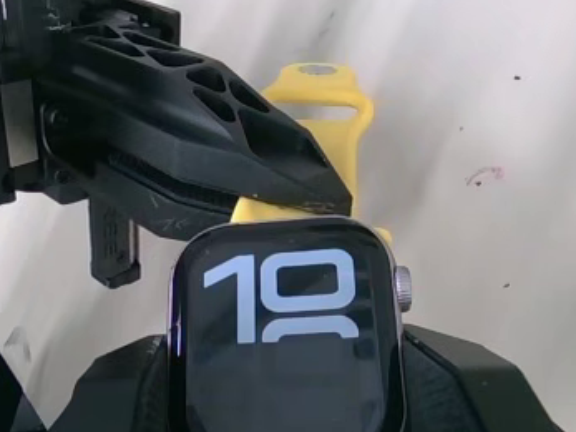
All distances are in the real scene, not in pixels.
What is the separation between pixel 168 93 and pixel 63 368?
269 mm

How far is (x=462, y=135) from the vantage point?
8.75 inches

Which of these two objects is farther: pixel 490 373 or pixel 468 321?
pixel 468 321

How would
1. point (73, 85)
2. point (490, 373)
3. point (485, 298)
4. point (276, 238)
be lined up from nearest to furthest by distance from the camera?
1. point (490, 373)
2. point (276, 238)
3. point (73, 85)
4. point (485, 298)

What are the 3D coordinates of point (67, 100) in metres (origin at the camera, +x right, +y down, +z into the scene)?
(-0.047, -0.024, 0.139)

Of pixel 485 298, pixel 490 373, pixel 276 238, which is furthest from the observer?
pixel 485 298

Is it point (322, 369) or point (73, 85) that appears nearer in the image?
point (322, 369)

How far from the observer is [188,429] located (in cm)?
9.1

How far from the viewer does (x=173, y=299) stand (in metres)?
0.10

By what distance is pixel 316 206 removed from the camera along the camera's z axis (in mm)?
120

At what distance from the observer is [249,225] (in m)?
0.10

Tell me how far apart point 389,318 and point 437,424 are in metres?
0.02

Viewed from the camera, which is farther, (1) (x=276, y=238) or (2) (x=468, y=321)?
(2) (x=468, y=321)

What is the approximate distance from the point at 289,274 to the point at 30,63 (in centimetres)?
8.1

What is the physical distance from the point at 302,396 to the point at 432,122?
0.16 metres

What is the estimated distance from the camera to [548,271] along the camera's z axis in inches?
7.46

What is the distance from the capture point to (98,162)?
0.14m

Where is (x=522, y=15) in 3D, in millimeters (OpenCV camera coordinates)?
(72, -61, 221)

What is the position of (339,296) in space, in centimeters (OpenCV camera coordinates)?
(0.8, 1.2, 9.8)

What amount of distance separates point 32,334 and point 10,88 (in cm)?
28.2

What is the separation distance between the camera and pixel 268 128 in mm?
128

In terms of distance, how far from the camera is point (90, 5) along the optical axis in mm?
157

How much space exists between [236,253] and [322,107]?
0.222 ft
